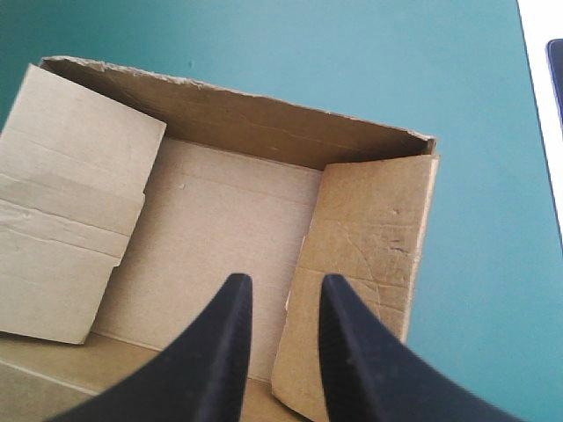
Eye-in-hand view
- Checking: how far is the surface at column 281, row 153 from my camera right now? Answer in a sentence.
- In this image, the depth of the surface at column 281, row 153 is roughly 36 cm.
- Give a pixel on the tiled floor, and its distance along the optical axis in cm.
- I can't answer that: there isn't a tiled floor in the photo.
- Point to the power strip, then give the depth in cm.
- I don't see any power strip in this image.
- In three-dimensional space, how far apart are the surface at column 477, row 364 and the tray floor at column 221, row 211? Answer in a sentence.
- The direct distance between the surface at column 477, row 364 and the tray floor at column 221, row 211 works out to 24 cm.
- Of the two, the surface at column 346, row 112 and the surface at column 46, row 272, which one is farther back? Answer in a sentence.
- Of the surface at column 346, row 112 and the surface at column 46, row 272, the more distant from the viewpoint is the surface at column 346, row 112.
